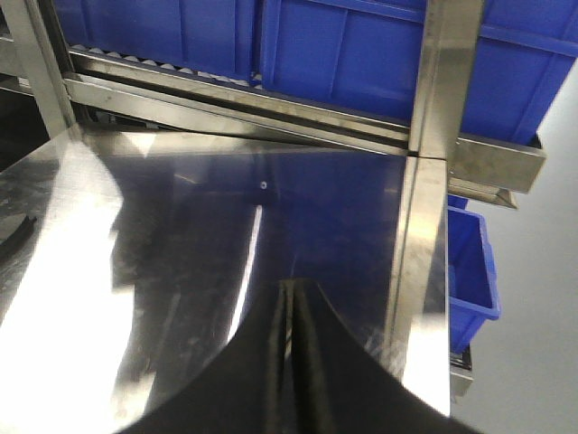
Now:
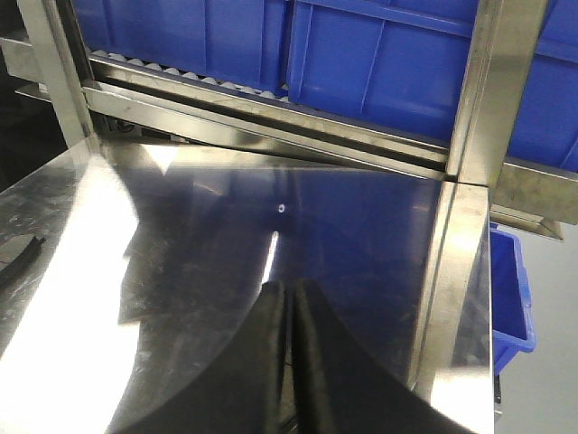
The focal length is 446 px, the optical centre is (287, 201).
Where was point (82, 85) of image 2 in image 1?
[63, 77]
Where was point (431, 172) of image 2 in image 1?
[395, 149]
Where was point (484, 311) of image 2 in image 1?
[441, 262]
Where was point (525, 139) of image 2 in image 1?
[476, 115]
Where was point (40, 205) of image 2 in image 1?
[29, 189]
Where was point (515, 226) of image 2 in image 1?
[474, 198]
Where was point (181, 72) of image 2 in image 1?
[158, 64]
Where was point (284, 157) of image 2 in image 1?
[260, 140]
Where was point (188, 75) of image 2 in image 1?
[165, 66]
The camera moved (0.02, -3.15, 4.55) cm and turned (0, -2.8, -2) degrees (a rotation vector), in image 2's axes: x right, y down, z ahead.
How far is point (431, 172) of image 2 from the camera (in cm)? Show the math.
Same point in image 1: (395, 149)
Lens distortion: small
Without the rotation = (395, 149) rotated by (0, 2.8, 2) degrees = (420, 153)
Shift in y = 153 - 172 = -19 px
Pixels from centre = 153 - 201 = -48 px
Depth = (focal length * move down - pixels from centre * move ahead) / shift = (446 * (-3.15) - (-48) * 4.55) / (-19) = (-1404.9 - (-218.4)) / (-19) = -1186.5 / (-19) = 62.4 cm
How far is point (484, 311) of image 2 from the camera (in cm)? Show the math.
Same point in image 1: (441, 262)
Lens distortion: small
Without the rotation = (441, 262) rotated by (0, 2.8, 2) degrees = (464, 269)
Shift in y = 269 - 311 = -42 px
Pixels from centre = 269 - 201 = 68 px
Depth = (focal length * move down - pixels from centre * move ahead) / shift = (446 * (-3.15) - 68 * 4.55) / (-42) = (-1404.9 - 309.4) / (-42) = -1714.3 / (-42) = 40.8 cm
